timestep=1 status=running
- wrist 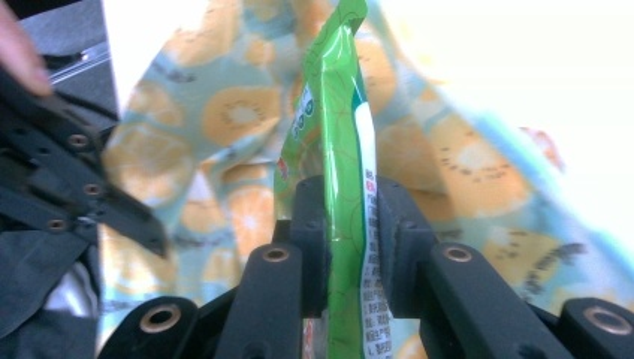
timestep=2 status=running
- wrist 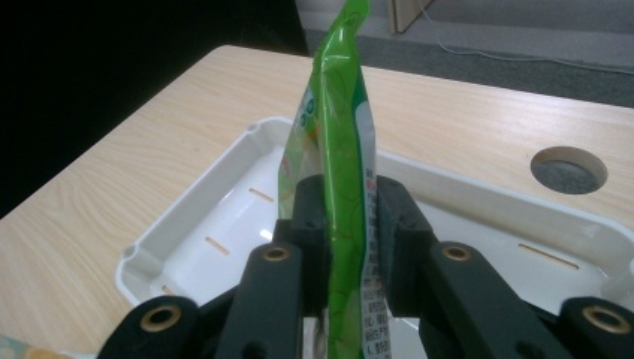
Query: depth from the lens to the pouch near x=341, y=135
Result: 89 mm
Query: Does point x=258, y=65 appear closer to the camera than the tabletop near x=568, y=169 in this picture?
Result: no
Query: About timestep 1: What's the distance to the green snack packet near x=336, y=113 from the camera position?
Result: 90 mm
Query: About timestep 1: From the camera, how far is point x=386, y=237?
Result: 79 mm
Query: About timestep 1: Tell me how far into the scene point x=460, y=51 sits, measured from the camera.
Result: 222 mm
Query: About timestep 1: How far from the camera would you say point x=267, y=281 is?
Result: 60 mm
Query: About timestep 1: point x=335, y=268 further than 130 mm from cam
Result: no
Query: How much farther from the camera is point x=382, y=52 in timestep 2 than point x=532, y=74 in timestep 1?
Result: 1269 mm
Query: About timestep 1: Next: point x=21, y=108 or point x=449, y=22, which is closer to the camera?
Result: point x=21, y=108
